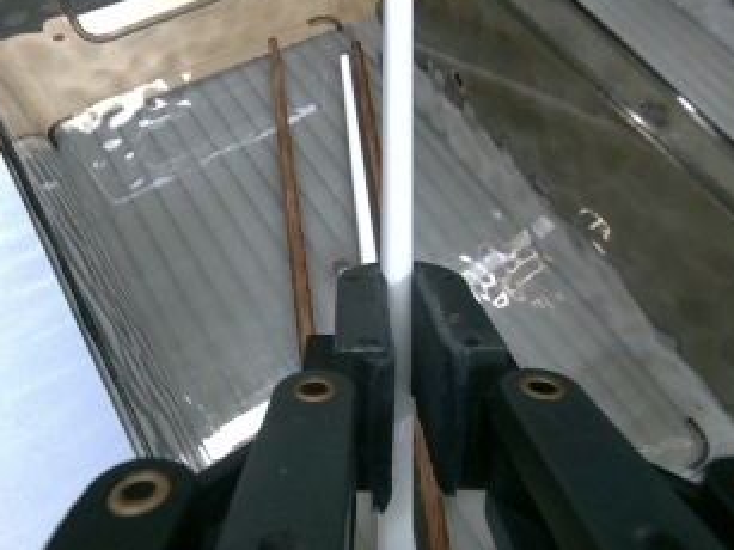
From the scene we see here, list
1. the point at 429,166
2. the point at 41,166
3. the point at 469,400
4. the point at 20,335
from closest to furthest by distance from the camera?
the point at 469,400 < the point at 41,166 < the point at 20,335 < the point at 429,166

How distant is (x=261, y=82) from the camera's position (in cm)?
24.1

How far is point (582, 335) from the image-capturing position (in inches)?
7.83

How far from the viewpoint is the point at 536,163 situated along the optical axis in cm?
19.4

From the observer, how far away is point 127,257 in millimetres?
199

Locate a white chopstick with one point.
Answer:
(398, 137)

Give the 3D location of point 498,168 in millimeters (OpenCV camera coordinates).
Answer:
(54, -44, 214)

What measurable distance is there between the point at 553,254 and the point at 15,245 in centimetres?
21.2

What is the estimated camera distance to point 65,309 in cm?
18.8

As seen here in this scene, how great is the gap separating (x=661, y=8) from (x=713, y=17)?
2.7cm

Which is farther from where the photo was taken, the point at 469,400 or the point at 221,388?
the point at 221,388

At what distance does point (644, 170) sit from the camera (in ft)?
0.51

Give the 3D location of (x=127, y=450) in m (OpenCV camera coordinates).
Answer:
(-0.079, 0.058, 0.169)

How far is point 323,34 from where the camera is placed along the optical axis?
0.26 meters

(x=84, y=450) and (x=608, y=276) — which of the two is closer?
(x=84, y=450)

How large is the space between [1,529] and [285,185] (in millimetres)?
152

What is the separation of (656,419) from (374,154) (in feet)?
0.49

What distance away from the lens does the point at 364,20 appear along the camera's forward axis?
0.841 ft
